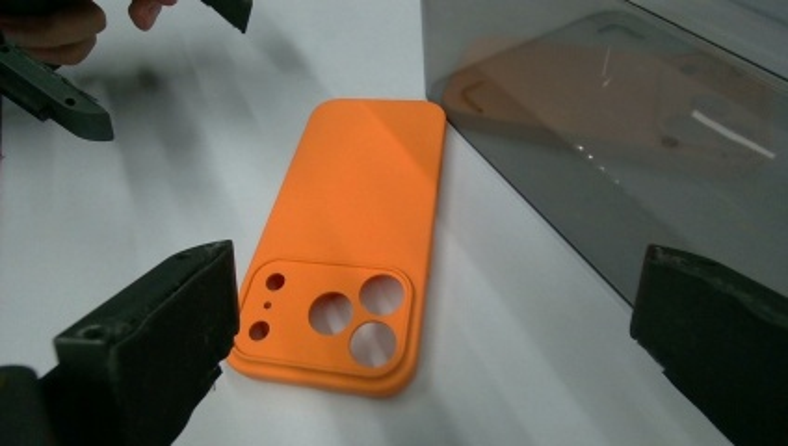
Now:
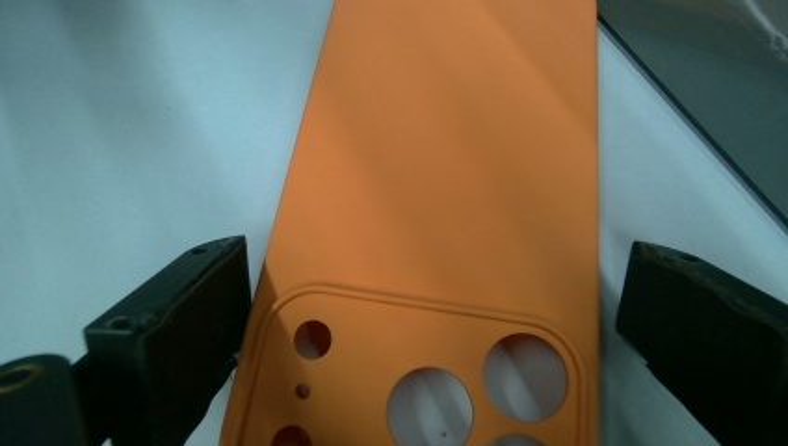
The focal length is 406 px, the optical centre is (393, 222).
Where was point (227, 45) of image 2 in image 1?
[248, 152]
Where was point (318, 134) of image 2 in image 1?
[289, 189]
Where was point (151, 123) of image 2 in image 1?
[204, 193]
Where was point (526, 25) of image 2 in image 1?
[405, 130]
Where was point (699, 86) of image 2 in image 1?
[509, 156]
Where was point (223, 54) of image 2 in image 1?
[246, 157]
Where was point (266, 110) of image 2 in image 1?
[266, 183]
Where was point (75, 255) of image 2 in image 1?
[157, 259]
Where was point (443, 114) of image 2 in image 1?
[355, 176]
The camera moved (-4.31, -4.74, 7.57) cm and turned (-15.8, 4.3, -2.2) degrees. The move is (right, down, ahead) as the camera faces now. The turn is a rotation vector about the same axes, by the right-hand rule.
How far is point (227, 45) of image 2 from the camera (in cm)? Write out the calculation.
In image 1: (248, 152)
Lens distortion: small
Corrected for the turn = (248, 152) rotated by (15.8, -4.3, 2.2) degrees = (202, 16)
Disparity in y = 16 - 45 = -29 px
Pixels from centre = 16 - 222 = -206 px
Depth = (focal length * move down - pixels from centre * move ahead) / disparity = (406 * (-4.74) - (-206) * 7.57) / (-29) = (-1924.44 - (-1559.42)) / (-29) = -365.02 / (-29) = 12.6 cm
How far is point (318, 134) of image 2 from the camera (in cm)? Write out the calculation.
In image 1: (289, 189)
Lens distortion: small
Corrected for the turn = (289, 189) rotated by (15.8, -4.3, 2.2) degrees = (251, 63)
Disparity in y = 63 - 134 = -71 px
Pixels from centre = 63 - 222 = -159 px
Depth = (focal length * move down - pixels from centre * move ahead) / disparity = (406 * (-4.74) - (-159) * 7.57) / (-71) = (-1924.44 - (-1203.63)) / (-71) = -720.81 / (-71) = 10.2 cm
